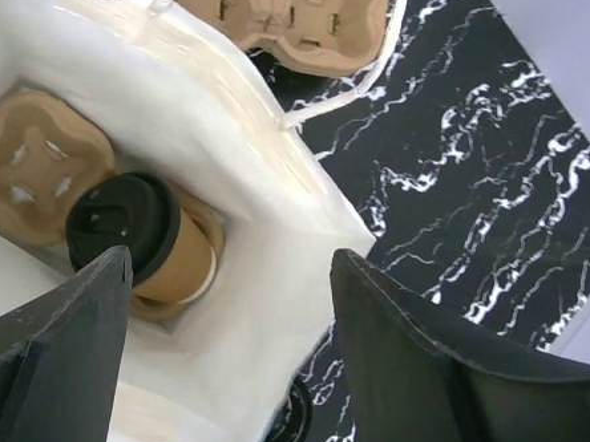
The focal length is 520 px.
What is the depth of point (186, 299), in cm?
39.5
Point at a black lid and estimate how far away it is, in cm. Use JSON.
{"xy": [129, 210], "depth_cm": 35.5}
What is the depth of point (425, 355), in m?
0.075
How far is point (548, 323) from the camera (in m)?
0.588
